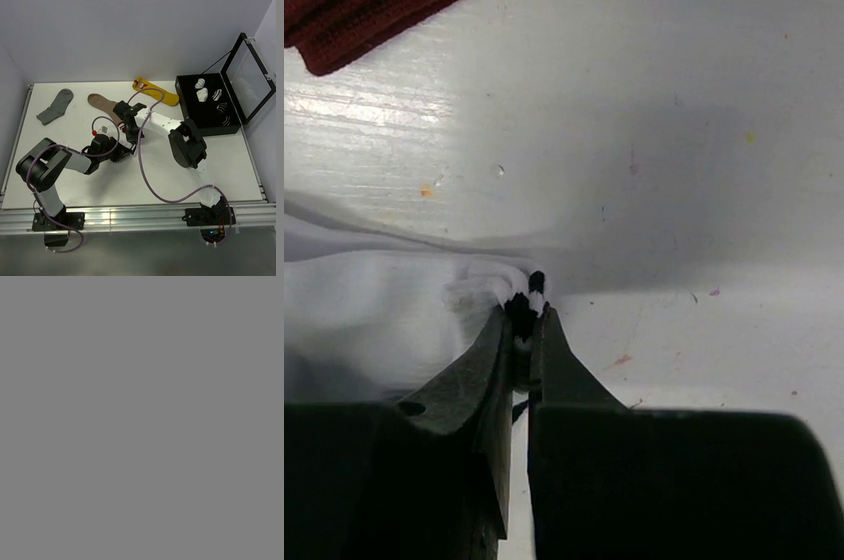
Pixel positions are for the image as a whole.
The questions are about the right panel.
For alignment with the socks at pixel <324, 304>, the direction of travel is left.
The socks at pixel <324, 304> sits 6.1 inches from the camera.
